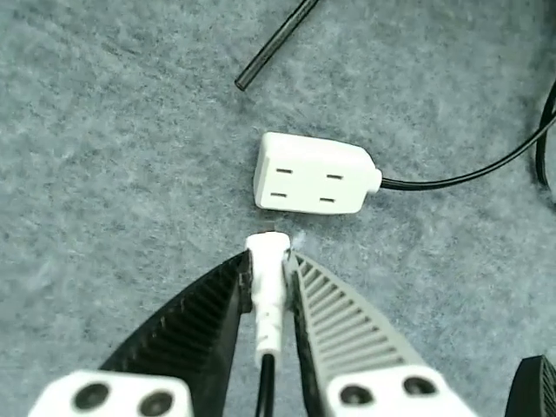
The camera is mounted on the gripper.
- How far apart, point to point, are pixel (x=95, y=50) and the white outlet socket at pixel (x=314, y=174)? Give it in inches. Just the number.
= 4.1
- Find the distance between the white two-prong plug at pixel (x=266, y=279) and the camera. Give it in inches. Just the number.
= 5.1
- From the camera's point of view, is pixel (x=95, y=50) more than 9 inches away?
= No
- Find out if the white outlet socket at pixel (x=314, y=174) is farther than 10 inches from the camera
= No
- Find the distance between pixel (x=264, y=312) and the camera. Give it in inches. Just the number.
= 4.7
